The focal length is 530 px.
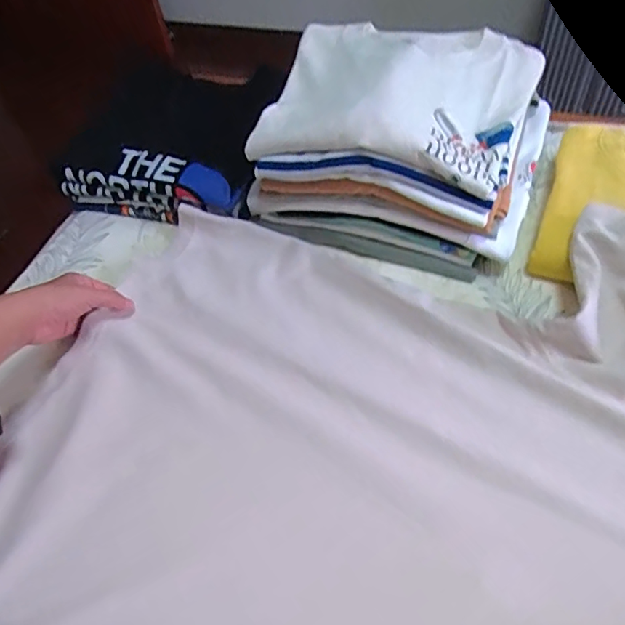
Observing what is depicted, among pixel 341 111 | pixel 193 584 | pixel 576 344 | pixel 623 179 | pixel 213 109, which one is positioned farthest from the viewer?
pixel 213 109

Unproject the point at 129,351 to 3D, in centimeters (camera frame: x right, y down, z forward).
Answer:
(-19.7, 4.2, 56.7)

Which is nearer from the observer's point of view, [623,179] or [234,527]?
[234,527]

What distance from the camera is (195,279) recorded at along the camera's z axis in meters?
0.63

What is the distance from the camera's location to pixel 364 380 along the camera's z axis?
1.706 ft

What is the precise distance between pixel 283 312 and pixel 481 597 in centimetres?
32.9

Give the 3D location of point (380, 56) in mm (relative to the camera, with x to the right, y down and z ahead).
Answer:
(82, -308, 631)

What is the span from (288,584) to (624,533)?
0.28m

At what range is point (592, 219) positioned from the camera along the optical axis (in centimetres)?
55.2

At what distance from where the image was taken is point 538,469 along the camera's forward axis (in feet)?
1.51

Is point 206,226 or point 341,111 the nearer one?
point 341,111

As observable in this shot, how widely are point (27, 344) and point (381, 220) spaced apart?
39.9cm

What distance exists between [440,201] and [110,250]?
1.462 feet

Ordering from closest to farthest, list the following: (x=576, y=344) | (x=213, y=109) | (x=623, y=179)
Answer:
1. (x=576, y=344)
2. (x=623, y=179)
3. (x=213, y=109)

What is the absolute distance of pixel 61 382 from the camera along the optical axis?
1.812ft

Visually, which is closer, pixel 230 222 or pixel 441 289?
pixel 441 289

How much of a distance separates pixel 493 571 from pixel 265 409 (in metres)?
0.24

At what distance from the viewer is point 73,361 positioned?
56.8 cm

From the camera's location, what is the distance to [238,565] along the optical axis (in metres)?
0.44

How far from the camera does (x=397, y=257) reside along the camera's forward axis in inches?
25.02

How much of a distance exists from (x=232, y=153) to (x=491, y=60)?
2.117 ft

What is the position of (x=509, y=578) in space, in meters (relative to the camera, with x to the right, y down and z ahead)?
(0.155, 0.209, 0.413)

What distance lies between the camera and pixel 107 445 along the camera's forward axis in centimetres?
50.7
